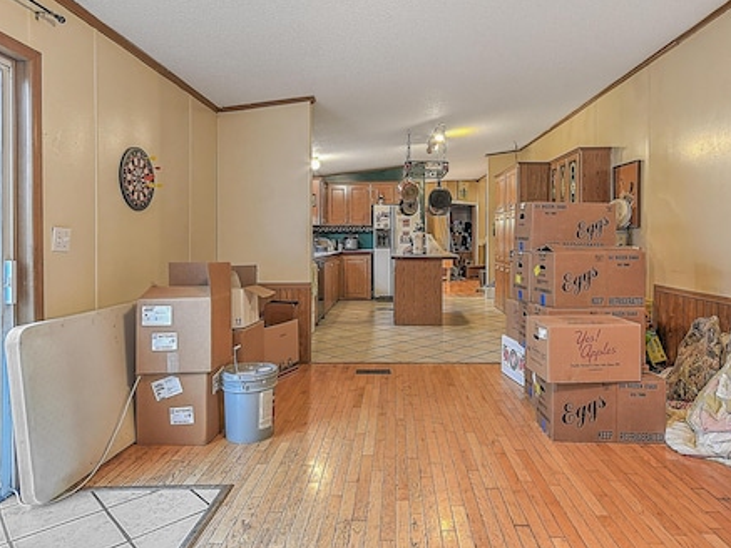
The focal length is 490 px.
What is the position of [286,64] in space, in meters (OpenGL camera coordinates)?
(-0.59, 1.59, -3.66)

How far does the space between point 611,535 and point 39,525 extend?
2.34 metres

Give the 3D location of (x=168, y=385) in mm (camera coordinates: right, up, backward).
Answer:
(-1124, -631, -2956)

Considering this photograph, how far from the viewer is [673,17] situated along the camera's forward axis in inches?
124

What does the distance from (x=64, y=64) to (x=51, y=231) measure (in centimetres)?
88

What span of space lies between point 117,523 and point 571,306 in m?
2.79

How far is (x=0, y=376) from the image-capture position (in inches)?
96.0

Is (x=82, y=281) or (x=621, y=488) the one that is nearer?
(x=621, y=488)

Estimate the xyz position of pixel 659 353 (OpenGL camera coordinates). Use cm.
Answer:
(239, -64, -386)

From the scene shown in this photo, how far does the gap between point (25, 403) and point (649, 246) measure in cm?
460

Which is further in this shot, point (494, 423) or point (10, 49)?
point (494, 423)

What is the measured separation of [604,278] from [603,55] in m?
1.97

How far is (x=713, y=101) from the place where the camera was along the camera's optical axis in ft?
10.6

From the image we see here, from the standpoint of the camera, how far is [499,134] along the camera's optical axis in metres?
6.93

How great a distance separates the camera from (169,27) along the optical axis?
9.71 ft

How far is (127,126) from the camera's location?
10.6 feet

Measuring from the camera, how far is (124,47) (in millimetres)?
3129

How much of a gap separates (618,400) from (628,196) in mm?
2545

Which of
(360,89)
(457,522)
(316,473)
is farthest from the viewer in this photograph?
(360,89)

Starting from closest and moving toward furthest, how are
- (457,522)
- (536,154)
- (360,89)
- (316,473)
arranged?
(457,522) < (316,473) < (360,89) < (536,154)

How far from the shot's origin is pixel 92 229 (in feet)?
9.47

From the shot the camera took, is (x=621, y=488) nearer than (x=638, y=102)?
Yes

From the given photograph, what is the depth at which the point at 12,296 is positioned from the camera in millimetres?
2414
